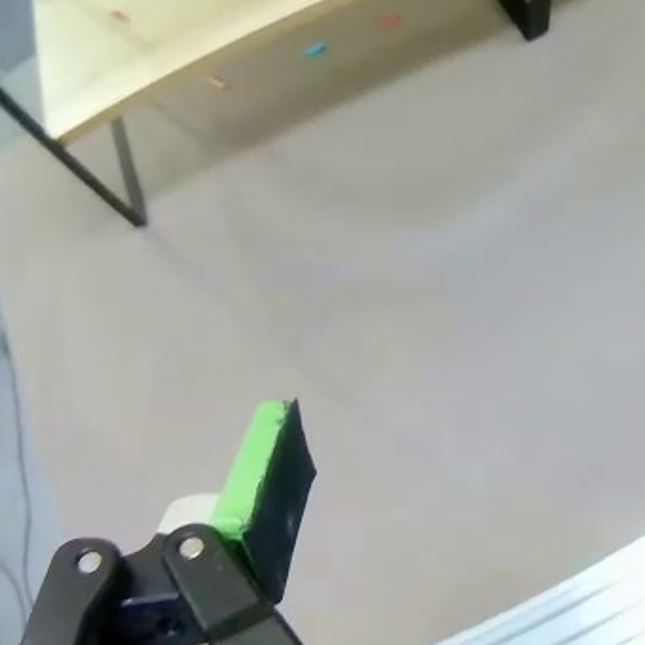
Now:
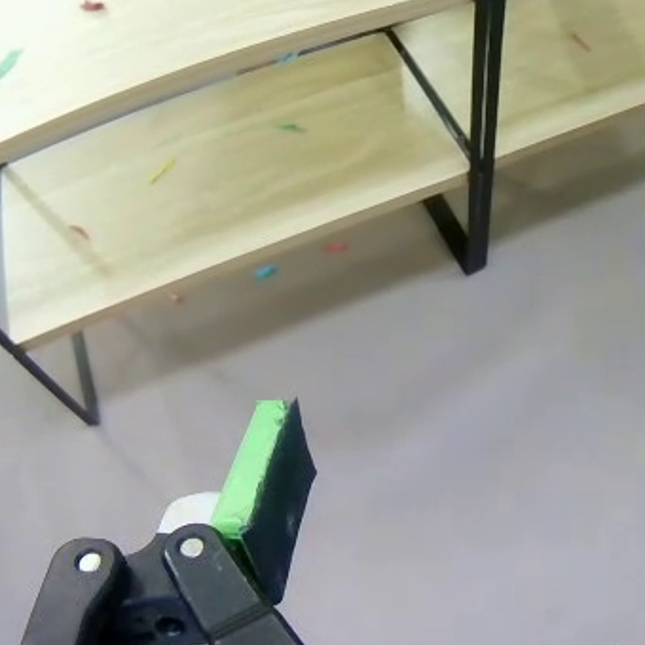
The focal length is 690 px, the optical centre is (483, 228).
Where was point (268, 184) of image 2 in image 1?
out of view
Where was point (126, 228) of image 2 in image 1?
[167, 4]
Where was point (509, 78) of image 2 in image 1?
out of view
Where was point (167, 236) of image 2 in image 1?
[212, 4]
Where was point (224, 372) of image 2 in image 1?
[278, 154]
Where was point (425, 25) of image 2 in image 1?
out of view
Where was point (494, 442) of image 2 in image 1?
[565, 208]
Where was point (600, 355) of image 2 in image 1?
out of view
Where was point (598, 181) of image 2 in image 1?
out of view
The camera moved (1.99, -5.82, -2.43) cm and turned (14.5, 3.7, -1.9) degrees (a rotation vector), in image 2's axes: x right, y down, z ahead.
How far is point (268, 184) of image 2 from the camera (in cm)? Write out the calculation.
Same point in image 1: out of view, so can't triangulate
Depth ≈ 53.6 cm
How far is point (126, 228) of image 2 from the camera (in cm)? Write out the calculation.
Same point in image 1: (167, 4)
Lens distortion: too large to triangulate
Depth ≈ 50.6 cm
